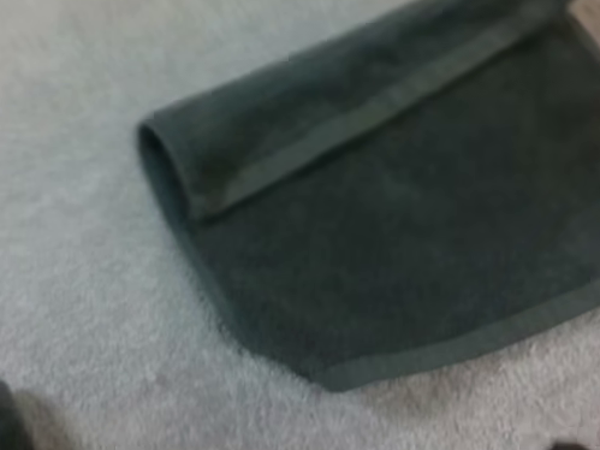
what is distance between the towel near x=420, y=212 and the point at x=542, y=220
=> Approximately 2.5in.
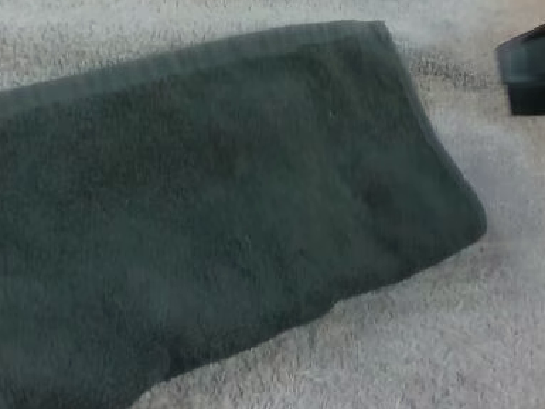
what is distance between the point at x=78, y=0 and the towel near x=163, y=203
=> Approximately 4.1in.
